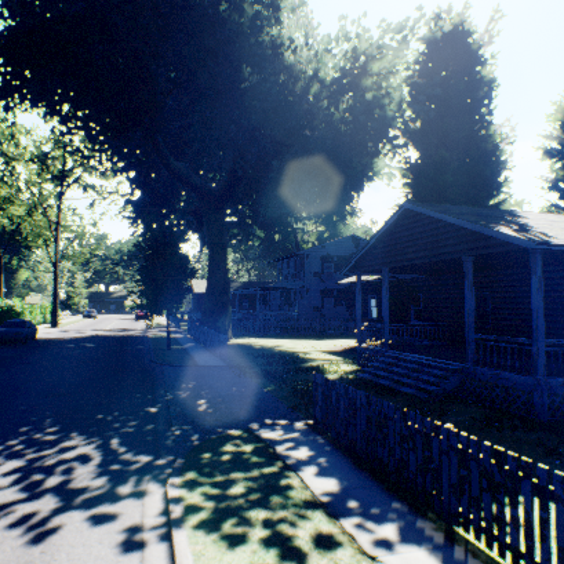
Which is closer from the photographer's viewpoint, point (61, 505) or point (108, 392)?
point (61, 505)

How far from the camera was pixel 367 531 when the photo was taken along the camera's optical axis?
565 cm

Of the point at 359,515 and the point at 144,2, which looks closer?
the point at 359,515

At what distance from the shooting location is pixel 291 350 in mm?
27620

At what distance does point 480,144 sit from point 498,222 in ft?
46.3

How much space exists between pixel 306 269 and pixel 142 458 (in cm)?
3753

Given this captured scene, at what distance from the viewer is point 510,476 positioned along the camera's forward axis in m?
5.04

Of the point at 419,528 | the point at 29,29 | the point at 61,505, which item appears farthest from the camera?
the point at 29,29

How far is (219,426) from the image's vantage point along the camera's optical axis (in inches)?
408

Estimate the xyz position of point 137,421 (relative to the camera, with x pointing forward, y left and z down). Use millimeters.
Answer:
(10792, 3552, 3392)

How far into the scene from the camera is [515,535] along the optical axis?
498 centimetres

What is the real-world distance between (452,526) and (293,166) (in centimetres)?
2575

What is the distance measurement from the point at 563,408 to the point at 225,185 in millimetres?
24600

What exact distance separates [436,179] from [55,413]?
2207 cm

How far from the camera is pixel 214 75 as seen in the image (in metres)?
22.9

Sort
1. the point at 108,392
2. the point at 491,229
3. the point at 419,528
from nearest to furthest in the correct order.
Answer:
the point at 419,528, the point at 491,229, the point at 108,392

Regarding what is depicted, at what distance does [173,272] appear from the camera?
25.2 m

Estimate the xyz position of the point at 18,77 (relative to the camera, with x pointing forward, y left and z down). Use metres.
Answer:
(24.27, 14.89, -11.54)

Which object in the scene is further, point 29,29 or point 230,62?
point 29,29

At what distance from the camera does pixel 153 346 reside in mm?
28073

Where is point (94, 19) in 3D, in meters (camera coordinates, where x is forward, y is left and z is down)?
(27.09, 11.82, -16.51)

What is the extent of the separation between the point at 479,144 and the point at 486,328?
35.1 feet

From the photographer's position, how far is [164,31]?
24.7 m
